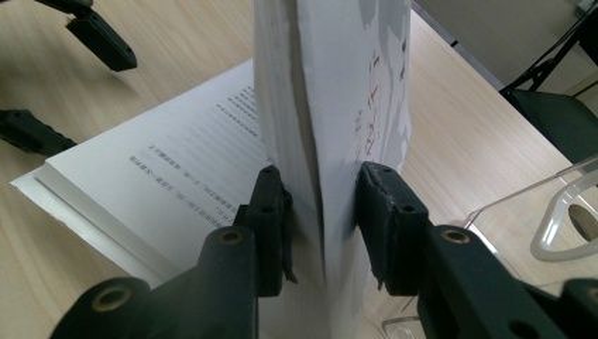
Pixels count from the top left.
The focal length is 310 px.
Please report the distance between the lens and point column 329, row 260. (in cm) 9.2 cm
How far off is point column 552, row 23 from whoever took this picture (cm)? 121.4 cm
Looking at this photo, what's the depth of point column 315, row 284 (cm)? 9.7 cm
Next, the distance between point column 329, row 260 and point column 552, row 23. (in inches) 63.8 in
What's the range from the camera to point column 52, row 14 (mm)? 243 mm
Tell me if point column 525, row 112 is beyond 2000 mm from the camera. no
